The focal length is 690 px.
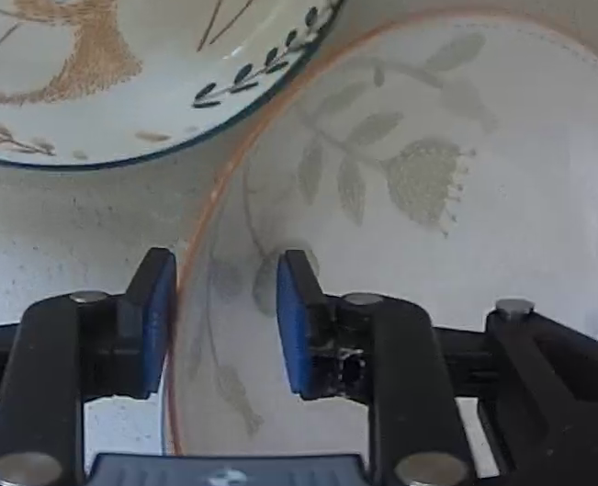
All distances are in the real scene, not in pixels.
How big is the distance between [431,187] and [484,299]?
0.04 m

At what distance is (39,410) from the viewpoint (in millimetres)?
73

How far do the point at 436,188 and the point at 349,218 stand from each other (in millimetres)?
31

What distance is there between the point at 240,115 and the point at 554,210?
111 millimetres

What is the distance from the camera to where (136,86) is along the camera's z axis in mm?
192

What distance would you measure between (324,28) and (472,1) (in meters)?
0.08

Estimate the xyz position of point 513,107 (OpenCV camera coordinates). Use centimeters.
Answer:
(6.6, -3.9, 20.1)

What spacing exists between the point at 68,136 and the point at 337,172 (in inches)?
2.97

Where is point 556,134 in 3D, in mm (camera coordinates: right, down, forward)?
(82, -31, 206)

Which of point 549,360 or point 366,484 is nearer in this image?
point 366,484

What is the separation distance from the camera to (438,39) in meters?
0.18

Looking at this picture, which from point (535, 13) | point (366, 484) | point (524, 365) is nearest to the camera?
point (366, 484)

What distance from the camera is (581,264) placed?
22.3cm

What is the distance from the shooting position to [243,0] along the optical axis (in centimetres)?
20.2

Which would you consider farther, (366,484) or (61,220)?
(61,220)

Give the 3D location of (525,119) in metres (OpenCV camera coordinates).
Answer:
(0.071, -0.036, 0.204)

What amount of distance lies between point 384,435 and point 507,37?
5.70 inches

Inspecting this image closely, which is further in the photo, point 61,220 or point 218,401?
point 61,220

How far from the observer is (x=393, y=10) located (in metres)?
0.23

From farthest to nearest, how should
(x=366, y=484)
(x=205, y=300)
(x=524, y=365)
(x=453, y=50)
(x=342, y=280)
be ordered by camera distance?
(x=342, y=280) → (x=453, y=50) → (x=205, y=300) → (x=524, y=365) → (x=366, y=484)

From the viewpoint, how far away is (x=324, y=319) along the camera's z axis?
112mm

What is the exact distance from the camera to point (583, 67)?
19.0cm

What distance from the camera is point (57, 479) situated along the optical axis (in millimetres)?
62
